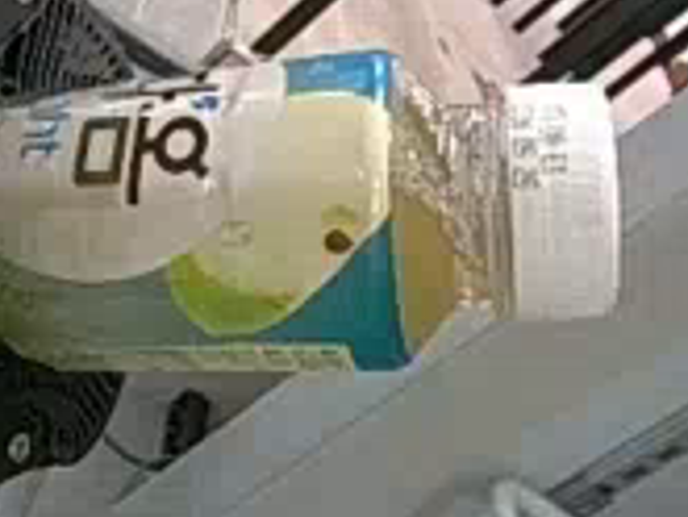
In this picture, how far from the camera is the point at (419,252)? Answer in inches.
5.3
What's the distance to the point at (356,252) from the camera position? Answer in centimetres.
13.0
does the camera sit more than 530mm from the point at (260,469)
No
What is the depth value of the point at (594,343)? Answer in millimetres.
277
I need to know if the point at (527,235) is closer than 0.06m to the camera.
No
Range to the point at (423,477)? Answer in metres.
0.312
